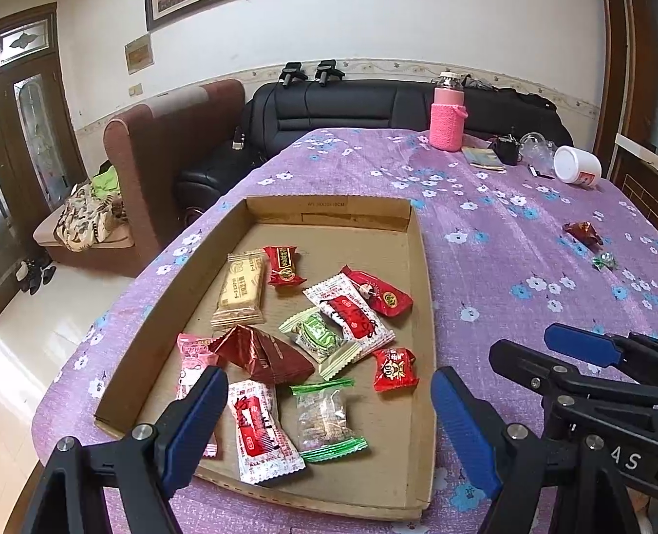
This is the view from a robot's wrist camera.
**depth of the point at (492, 118)**
About 128.8cm

**How far away does the point at (397, 341) sit from the point where this was shot?**
About 22.4cm

**am i right that the point at (120, 178) is further from camera than the point at (255, 367)**
Yes

**What is the direct line distance between the point at (492, 118) and the point at (397, 341)?**
About 160.0cm

**So how far away from us is the point at (436, 392) in this picture?**
About 10.5cm

